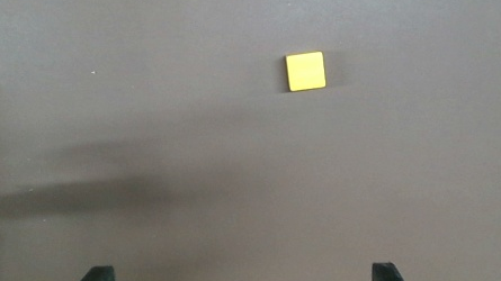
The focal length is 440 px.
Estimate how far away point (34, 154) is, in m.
0.686
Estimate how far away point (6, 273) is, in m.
0.721
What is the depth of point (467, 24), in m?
0.645
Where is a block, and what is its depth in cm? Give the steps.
Position in the image: (306, 70)
Edge pixels: (303, 52), (308, 89)
Apparent size = sqrt((308 - 303)^2 + (89 - 52)^2) = 37 px
True size: about 5.4 cm
Depth = focal length * true size / apparent size = 440 * 5.4 / 37 = 64.2 cm
